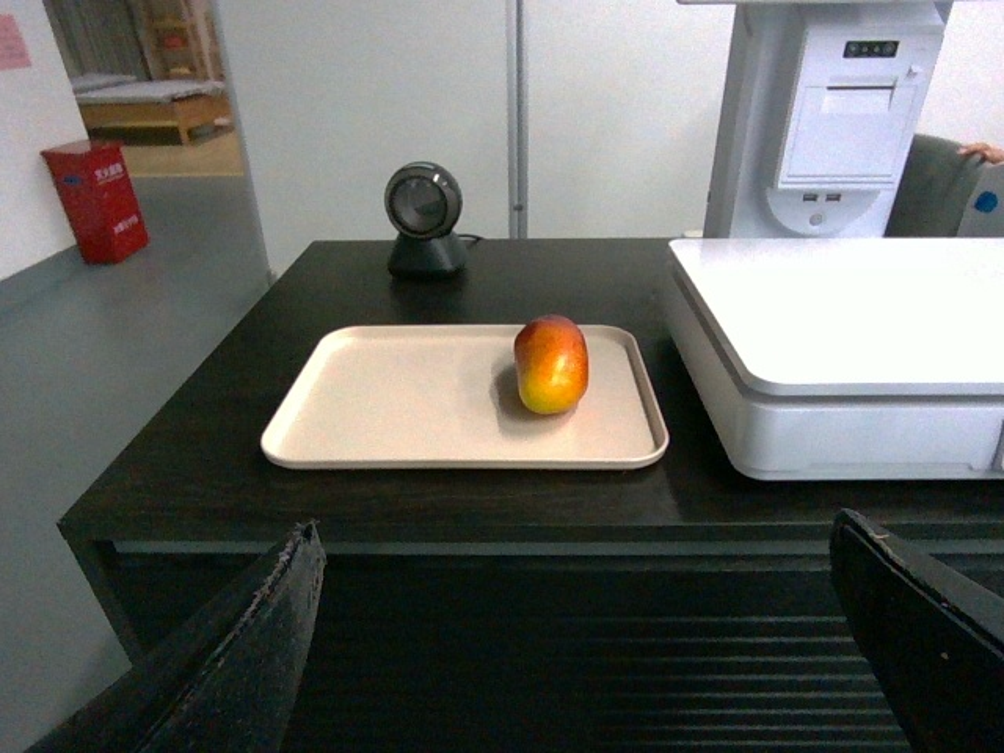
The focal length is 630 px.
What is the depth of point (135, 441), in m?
0.487
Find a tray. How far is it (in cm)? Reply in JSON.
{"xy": [392, 408], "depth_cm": 52.1}
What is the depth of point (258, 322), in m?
0.675
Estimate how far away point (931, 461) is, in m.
0.401
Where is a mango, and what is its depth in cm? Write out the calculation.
Pixel: (551, 363)
Edges: (515, 365), (589, 365)
Apparent size = 589 - 515 = 74 px
Real size ~ 5.8 cm
Distance from the camera = focal length * real size / apparent size = 630 * 5.8 / 74 = 49.4 cm
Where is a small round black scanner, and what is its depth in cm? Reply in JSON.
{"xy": [424, 220], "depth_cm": 75.2}
